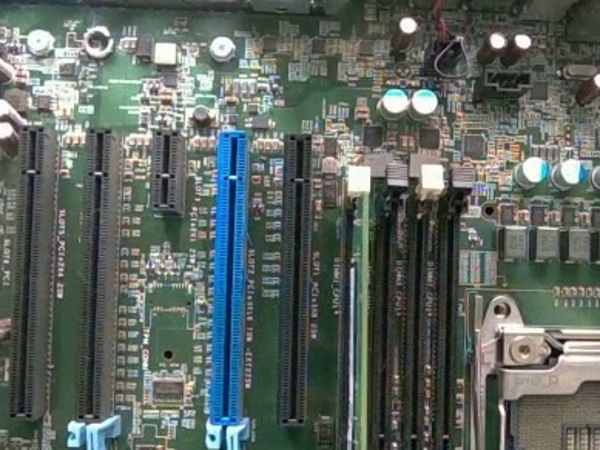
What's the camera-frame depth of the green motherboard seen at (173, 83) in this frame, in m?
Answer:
0.205 meters
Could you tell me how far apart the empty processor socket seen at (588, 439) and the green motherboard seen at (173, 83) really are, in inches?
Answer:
7.1 inches
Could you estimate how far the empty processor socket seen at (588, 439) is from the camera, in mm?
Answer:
190 millimeters
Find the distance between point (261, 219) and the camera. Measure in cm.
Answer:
20.0 centimeters
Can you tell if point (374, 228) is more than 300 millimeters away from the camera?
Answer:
No
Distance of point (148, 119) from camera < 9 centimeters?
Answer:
No
